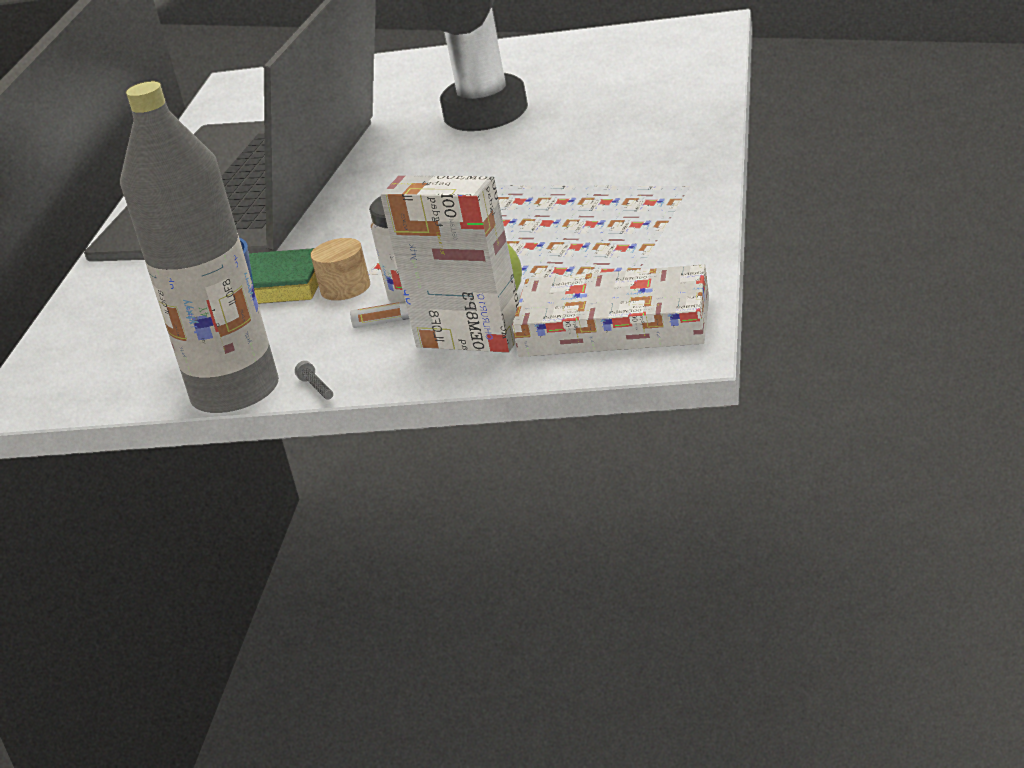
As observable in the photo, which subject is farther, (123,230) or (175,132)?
(123,230)

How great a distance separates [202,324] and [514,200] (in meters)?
0.465

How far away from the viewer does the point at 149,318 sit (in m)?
1.803

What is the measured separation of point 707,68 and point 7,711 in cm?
112.3

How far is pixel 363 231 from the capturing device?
6.215 feet

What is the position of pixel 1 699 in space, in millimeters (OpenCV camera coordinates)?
(-549, 340, 1834)

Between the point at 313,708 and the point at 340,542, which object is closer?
the point at 313,708

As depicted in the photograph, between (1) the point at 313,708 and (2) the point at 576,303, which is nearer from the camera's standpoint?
(2) the point at 576,303

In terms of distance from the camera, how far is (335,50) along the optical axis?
1954mm

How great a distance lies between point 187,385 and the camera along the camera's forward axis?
1614mm

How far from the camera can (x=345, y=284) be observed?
1.754 metres

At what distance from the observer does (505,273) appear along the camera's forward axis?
1.592 meters

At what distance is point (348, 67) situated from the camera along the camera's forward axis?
201.6 cm

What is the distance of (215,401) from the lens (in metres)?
1.603

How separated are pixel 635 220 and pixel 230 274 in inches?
18.34

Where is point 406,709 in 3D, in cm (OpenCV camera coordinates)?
(-14.5, 44.9, 235.0)

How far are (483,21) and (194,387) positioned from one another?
0.647 metres

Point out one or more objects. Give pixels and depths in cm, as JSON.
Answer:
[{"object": "box", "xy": [612, 311], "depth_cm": 157.2}, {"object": "laptop", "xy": [297, 131], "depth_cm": 187.8}]
